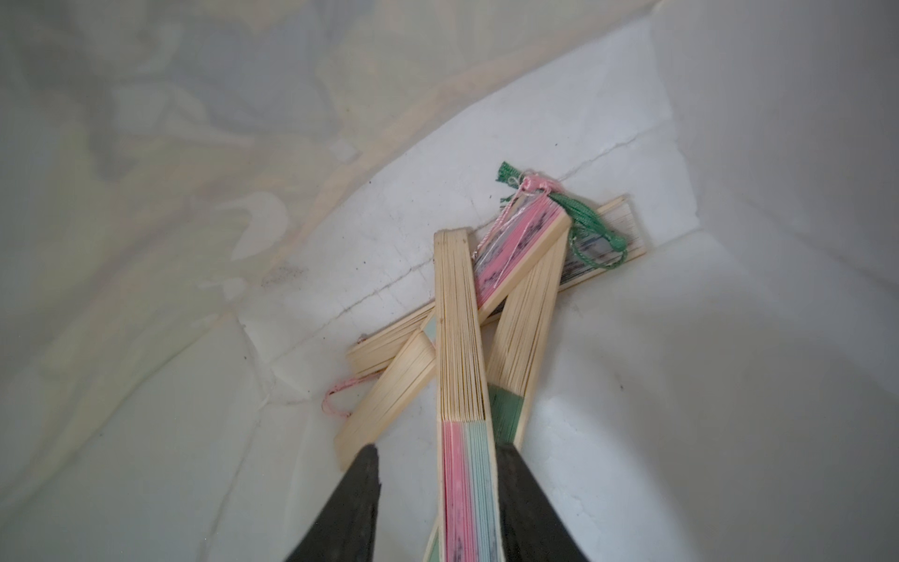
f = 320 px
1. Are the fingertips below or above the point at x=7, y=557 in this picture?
above
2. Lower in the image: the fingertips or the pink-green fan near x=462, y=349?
the fingertips
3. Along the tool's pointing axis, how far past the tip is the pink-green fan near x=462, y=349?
9.2 cm
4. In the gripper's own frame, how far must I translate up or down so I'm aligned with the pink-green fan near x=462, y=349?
3.2 cm down
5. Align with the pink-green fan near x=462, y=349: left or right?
right
